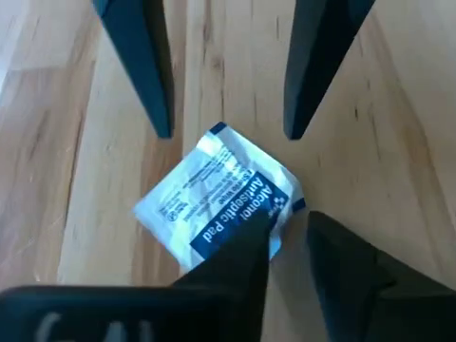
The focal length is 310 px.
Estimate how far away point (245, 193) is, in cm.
11.5
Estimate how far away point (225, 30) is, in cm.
15.0
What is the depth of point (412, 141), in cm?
12.1
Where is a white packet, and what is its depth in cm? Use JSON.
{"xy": [229, 181], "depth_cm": 11.7}
